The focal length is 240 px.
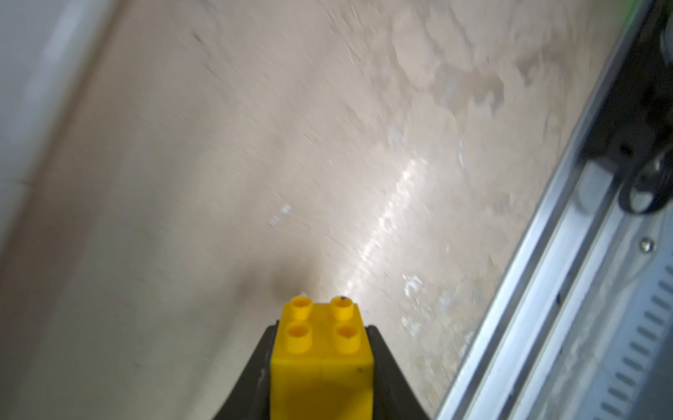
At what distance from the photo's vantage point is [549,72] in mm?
157

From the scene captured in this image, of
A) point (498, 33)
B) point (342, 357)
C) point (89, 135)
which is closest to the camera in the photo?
point (342, 357)

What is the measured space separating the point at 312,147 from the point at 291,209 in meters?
0.035

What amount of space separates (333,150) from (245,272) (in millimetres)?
83

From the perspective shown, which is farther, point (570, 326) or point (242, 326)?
point (570, 326)

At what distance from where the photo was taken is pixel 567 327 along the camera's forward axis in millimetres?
170

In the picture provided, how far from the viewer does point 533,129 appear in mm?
159

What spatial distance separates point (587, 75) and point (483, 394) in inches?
8.04

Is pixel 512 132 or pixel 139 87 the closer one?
pixel 139 87

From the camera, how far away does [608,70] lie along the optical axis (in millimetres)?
162

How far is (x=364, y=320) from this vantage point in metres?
0.149

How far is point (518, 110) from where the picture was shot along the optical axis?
6.14 inches

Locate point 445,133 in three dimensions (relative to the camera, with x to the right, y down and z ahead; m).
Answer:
(0.066, -0.044, 0.150)

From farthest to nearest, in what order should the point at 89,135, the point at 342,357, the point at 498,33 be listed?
the point at 498,33 → the point at 89,135 → the point at 342,357

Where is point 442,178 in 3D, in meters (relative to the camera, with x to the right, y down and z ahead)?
(0.065, -0.019, 0.151)

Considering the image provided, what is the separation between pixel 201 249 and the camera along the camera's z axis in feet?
0.436

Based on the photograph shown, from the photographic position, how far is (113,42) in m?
0.116

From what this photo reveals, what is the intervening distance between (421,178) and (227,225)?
0.117 metres

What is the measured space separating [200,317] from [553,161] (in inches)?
9.19

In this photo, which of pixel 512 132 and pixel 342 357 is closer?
pixel 342 357

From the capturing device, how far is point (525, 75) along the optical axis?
0.509ft

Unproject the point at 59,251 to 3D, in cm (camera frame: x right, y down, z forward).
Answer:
(-14.7, 2.1, 12.2)

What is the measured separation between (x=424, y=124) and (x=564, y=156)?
0.097m
